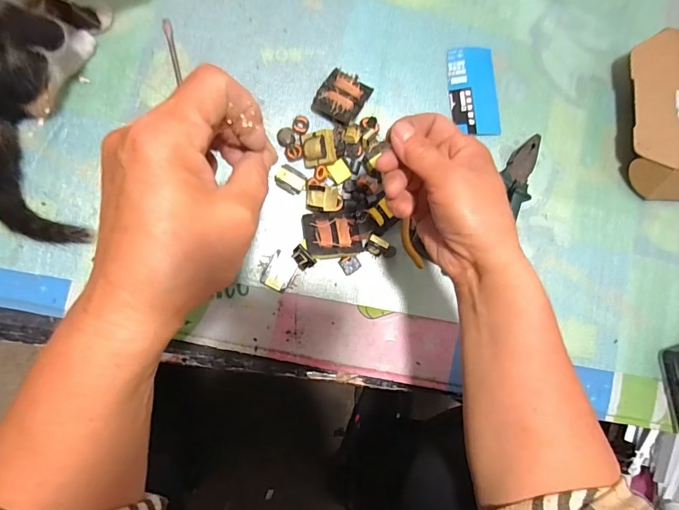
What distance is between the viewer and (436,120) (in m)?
0.299

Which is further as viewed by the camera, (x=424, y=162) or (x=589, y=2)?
(x=589, y=2)

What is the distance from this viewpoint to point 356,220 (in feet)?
1.471

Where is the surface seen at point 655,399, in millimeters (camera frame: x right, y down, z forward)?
(390, 177, 490)

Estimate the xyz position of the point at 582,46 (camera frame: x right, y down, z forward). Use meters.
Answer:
(0.310, -0.266, 0.510)

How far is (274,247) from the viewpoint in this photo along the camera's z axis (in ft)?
1.447

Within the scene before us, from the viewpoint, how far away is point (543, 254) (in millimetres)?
483

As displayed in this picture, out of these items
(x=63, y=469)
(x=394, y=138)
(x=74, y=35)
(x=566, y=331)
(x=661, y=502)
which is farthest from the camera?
(x=661, y=502)

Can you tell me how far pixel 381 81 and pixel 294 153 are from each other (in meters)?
0.139

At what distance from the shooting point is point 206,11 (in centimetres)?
45.9

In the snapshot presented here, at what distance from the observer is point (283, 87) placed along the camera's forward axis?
46.3cm

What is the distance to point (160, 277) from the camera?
0.174 meters

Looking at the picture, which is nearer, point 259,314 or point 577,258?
point 259,314

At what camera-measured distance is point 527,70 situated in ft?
1.635

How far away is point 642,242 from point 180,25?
601mm

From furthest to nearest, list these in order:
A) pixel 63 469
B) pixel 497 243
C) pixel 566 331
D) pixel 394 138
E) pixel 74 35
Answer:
pixel 566 331
pixel 74 35
pixel 394 138
pixel 497 243
pixel 63 469

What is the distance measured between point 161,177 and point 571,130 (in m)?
0.504

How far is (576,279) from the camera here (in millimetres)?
484

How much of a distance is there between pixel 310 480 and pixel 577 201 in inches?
24.13

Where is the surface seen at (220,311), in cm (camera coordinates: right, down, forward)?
(-12.6, 6.0, 43.7)

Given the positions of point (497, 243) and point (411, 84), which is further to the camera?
point (411, 84)

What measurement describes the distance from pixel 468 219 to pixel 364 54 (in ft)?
1.013

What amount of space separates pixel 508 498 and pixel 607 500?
0.057 metres
